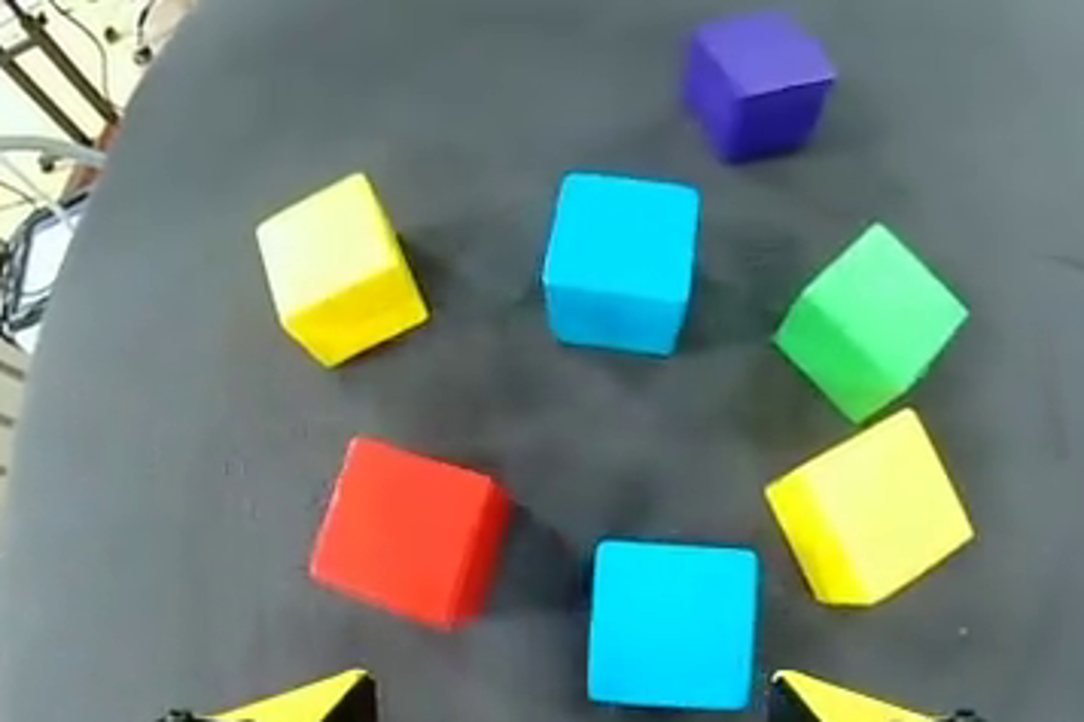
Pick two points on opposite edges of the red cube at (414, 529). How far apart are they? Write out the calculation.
Real size ~ 3.0 cm
Endpoints: (388, 609), (438, 459)
Apparent size = sqrt((438 - 388)**2 + (609 - 459)**2) = 158 px
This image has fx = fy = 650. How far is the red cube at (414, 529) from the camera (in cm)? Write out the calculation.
Depth = focal length * real size / apparent size = 650 * 3.0 / 158 = 12.3 cm
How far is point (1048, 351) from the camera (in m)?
0.153
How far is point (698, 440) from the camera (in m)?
0.150
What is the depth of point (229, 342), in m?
0.158
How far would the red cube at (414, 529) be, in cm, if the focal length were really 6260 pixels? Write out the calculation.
Depth = focal length * real size / apparent size = 6260 * 3.0 / 158 = 118.9 cm
